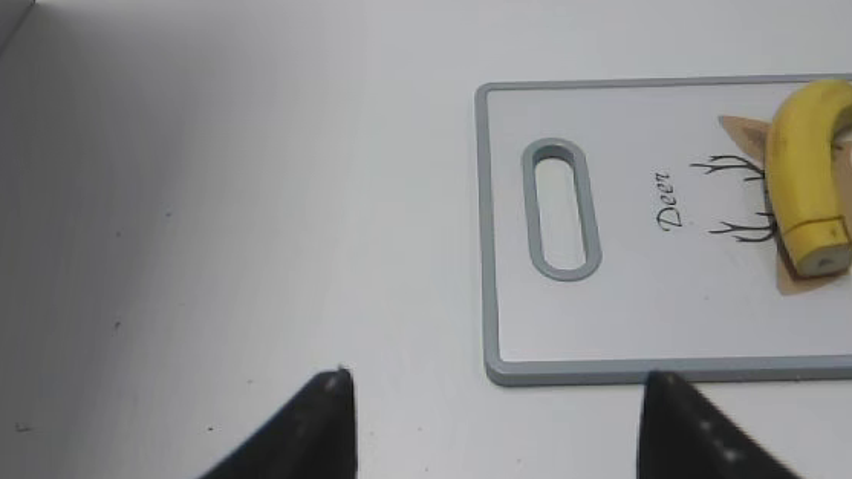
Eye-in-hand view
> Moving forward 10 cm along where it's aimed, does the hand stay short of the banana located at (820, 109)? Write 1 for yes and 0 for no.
1
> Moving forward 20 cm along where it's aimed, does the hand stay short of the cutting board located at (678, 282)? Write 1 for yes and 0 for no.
1
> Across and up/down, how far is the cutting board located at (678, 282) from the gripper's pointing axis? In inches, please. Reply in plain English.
The alignment correction needed for the cutting board located at (678, 282) in the gripper's frame is 4.0 in to the right and 4.0 in down.
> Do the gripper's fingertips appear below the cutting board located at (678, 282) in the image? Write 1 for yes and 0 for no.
1.
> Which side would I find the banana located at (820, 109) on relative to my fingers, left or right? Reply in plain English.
To line up with the banana located at (820, 109), the gripper must shift right.
